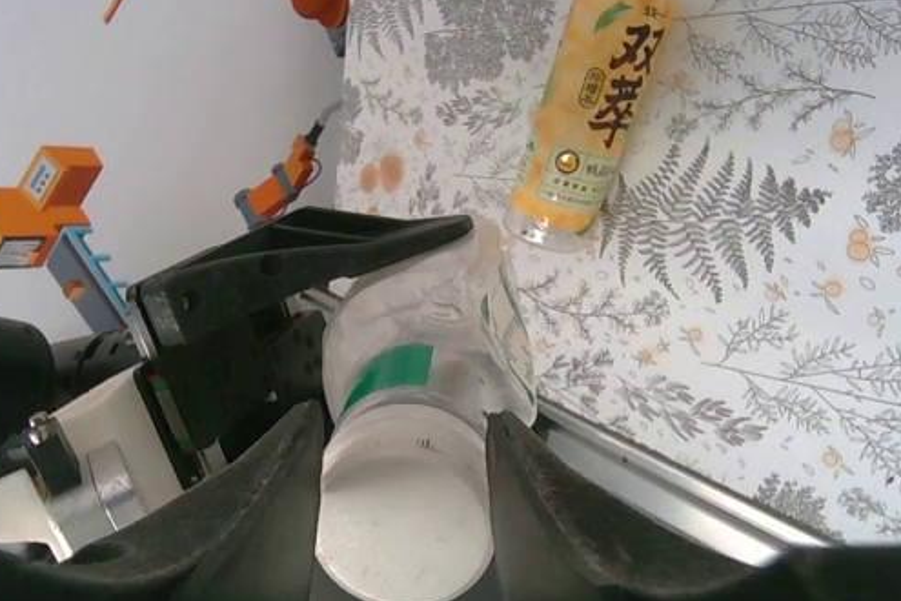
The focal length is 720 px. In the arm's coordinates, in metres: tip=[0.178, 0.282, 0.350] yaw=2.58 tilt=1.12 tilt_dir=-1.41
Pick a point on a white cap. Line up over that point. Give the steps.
White cap: at (406, 529)
Going straight down, the gripper lands at: (404, 420)
Offset right in the picture ≈ 0.009 m
Offset up in the picture ≈ -0.019 m
Picture right, in the arm's axes = (cos(yaw), sin(yaw)) = (cos(2.58), sin(2.58)) = (-0.846, 0.533)
Picture up, in the arm's axes = (-sin(yaw), cos(yaw)) = (-0.533, -0.846)
Move = offset right · picture right + offset up · picture up = 0.009 · (-0.846, 0.533) + (-0.019) · (-0.533, -0.846) = (0.003, 0.021) m
Goal = tip + move = (0.178, 0.282) + (0.003, 0.021) = (0.181, 0.303) m
Distance to move = √(0.003² + 0.021²) = 0.021 m
Lined up before moving (within 0.02 m)? 0.021 ≥ 0.02, so no
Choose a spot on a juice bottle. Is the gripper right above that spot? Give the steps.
Juice bottle: at (601, 86)
Going straight down, the gripper lands at: (404, 420)
Offset right in the picture ≈ -0.183 m, after correcting for the viewing angle (in raw pixels, the point is right of the landing spot)
Offset up in the picture ≈ 0.129 m
Picture right, in the arm's axes = (cos(yaw), sin(yaw)) = (cos(2.58), sin(2.58)) = (-0.846, 0.533)
Picture up, in the arm's axes = (-sin(yaw), cos(yaw)) = (-0.533, -0.846)
Move = offset right · picture right + offset up · picture up = -0.183 · (-0.846, 0.533) + 0.129 · (-0.533, -0.846) = (0.086, -0.207) m
Goal = tip + move = (0.178, 0.282) + (0.086, -0.207) = (0.264, 0.075) m
Distance to move = √(0.086² + (-0.207)²) = 0.224 m
Lined up (within 0.02 m)? 0.224 ≥ 0.02, so no
